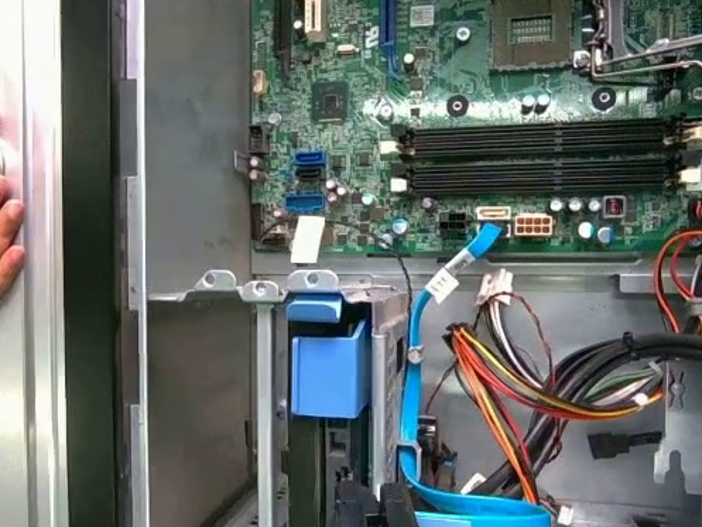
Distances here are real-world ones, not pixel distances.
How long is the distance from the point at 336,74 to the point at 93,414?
8.94 inches

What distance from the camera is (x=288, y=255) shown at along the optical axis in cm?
33.4

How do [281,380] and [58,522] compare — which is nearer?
[281,380]

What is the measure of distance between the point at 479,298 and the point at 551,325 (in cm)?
4.3

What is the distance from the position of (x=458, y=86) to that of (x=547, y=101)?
0.155 feet

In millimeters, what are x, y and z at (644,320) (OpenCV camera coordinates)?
(157, 30, 299)

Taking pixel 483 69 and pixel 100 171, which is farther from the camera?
pixel 483 69

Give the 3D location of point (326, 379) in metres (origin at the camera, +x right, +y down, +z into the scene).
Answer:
(-0.008, 0.037, 0.179)

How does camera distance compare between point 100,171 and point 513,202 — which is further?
point 513,202

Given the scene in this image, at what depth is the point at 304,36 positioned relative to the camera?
12.79 inches

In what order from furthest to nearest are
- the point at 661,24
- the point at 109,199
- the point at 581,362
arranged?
the point at 661,24 → the point at 581,362 → the point at 109,199

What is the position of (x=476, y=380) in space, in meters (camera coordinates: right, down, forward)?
(0.057, 0.054, 0.254)

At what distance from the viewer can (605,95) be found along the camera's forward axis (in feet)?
0.96

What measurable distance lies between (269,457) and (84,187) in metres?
0.11

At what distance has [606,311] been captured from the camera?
0.30 metres

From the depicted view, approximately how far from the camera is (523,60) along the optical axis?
0.30 m

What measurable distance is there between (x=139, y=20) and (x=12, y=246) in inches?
10.66

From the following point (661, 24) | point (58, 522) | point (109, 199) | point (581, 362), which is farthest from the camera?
point (58, 522)

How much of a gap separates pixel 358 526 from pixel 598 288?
0.22 metres

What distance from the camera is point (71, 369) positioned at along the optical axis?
0.18 meters

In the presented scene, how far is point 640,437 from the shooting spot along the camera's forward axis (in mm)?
297

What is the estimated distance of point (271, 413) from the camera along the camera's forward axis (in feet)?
0.61

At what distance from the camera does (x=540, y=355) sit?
1.007ft
